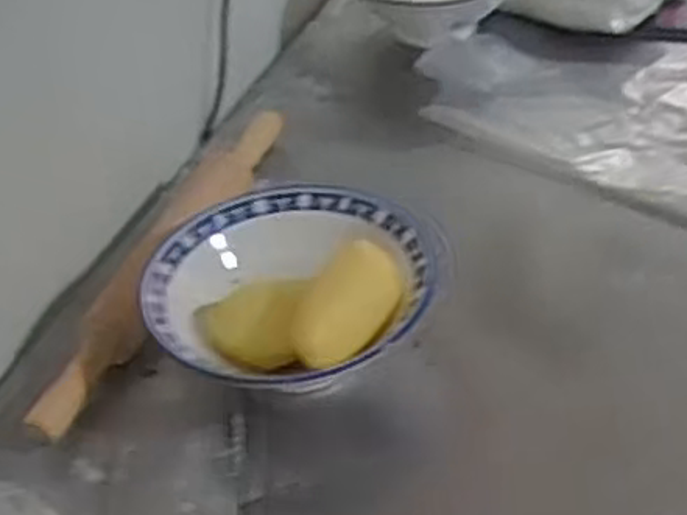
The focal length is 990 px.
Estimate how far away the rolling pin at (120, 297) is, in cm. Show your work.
Endpoints: (266, 110), (41, 434)
Actual size ≈ 30.9 cm
Apparent size = √((266 − 41)² + (434 − 110)²) = 394 px
Depth = focal length × actual size ÷ apparent size = 990 × 30.9 ÷ 394 = 77.6 cm
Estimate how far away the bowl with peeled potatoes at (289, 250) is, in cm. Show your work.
Endpoints: (139, 292), (437, 292)
Actual size ≈ 20.3 cm
Apparent size = 437 − 139 = 298 px
Depth = focal length × actual size ÷ apparent size = 990 × 20.3 ÷ 298 = 67.4 cm
